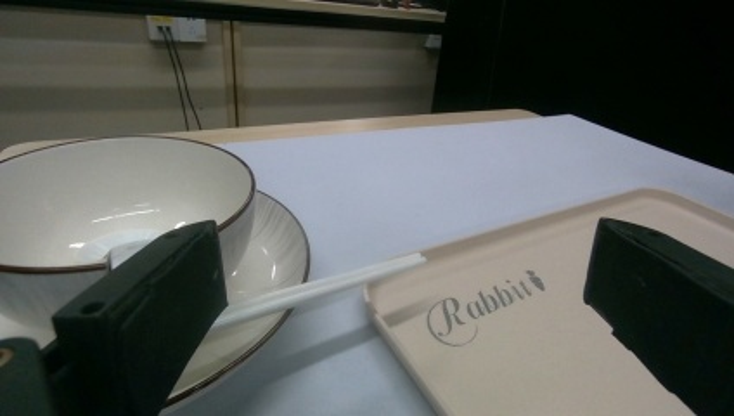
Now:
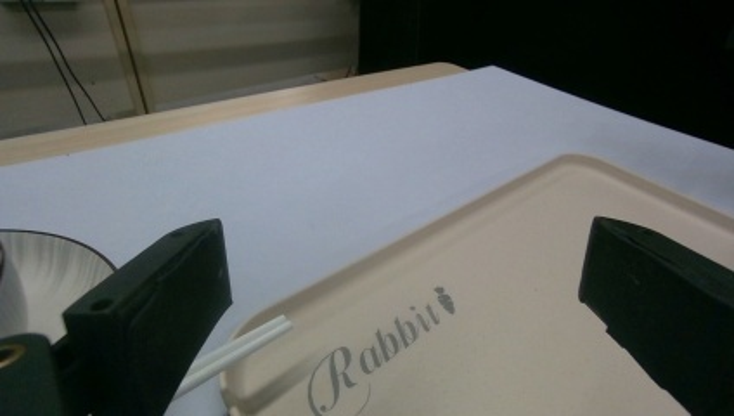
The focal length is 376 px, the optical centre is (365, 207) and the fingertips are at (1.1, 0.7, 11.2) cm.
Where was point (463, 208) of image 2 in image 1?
[549, 215]
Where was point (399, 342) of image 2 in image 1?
[498, 302]
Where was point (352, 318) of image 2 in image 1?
[458, 280]
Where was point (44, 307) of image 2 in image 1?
[253, 242]
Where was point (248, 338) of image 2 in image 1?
[395, 261]
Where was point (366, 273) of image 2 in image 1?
[467, 250]
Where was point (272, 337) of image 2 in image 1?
[410, 266]
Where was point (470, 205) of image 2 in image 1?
[555, 214]
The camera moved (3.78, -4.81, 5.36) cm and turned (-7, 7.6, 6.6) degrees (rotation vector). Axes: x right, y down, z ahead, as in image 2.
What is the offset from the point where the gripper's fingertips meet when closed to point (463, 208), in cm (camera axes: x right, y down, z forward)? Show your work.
Match in image 1: (549, 215)
Lens distortion: small
Corrected for the turn = (549, 215) rotated by (7, -7.6, -6.6) degrees = (489, 152)
Shift in y = 152 - 208 = -56 px
Pixels from centre = 152 - 207 = -55 px
Depth = (focal length × move down - pixels from centre × move ahead) / shift = (376 × (-4.81) - (-55) × 5.36) / (-56) = (-1808.56 - (-294.8)) / (-56) = -1513.76 / (-56) = 27.0 cm
Right of the camera = (x - centre x) × depth / focal length = (463 - 365) × 27.0 / 376 = 7.0 cm
Down from the camera = (y - centre y) × depth / focal length = (208 - 207) × 27.0 / 376 = 0.1 cm
From the fingertips = (right, down, depth) - fingertips = (7.0, 0.1, 27.0) - (1.1, 0.7, 11.2) = (5.9, -0.6, 15.8) cm
If I closed now, would that point be between the fingertips? no
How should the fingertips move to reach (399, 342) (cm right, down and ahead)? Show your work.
Match in image 1: (498, 302)
Lens distortion: small
Corrected for the turn = (498, 302) rotated by (7, -7.6, -6.6) degrees = (449, 240)
Shift in y = 240 - 342 = -102 px
Pixels from centre = 240 - 207 = 33 px
Depth = (focal length × move down - pixels from centre × move ahead) / shift = (376 × (-4.81) - 33 × 5.36) / (-102) = (-1808.56 - 176.88) / (-102) = -1985.44 / (-102) = 19.5 cm
Right of the camera = (x - centre x) × depth / focal length = (399 - 365) × 19.5 / 376 = 1.8 cm
Down from the camera = (y - centre y) × depth / focal length = (342 - 207) × 19.5 / 376 = 7.0 cm
From the fingertips = (right, down, depth) - fingertips = (1.8, 7.0, 19.5) - (1.1, 0.7, 11.2) = (0.7, 6.3, 8.3) cm
If I closed now, would that point be between the fingertips? no
